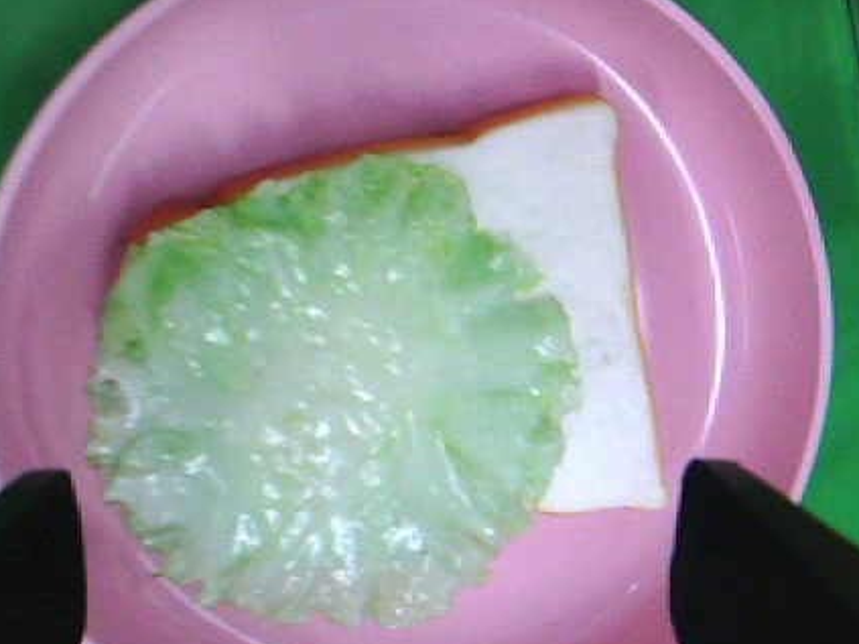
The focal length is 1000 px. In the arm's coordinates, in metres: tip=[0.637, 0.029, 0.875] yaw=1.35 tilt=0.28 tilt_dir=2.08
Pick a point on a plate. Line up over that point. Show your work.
Plate: at (342, 33)
Where the gripper would land: (260, 322)
Error right in the image: about 0.021 m
Error up in the image: about 0.066 m
Image right, in the arm's axes = (cos(yaw), sin(yaw)) = (cos(1.35), sin(1.35)) = (0.219, 0.976)
Image up, in the arm's axes = (-sin(yaw), cos(yaw)) = (-0.976, 0.219)
Move = error right * image right + error up * image up = 0.021 * (0.219, 0.976) + 0.066 * (-0.976, 0.219) = (-0.060, 0.035) m
Target = tip + move = (0.637, 0.029) + (-0.060, 0.035) = (0.577, 0.064) m
Distance to move = sqrt((-0.060)^2 + 0.035^2) = 0.069 m
Lined up to begin with (within 0.02 m)? 0.069 >= 0.02, so no
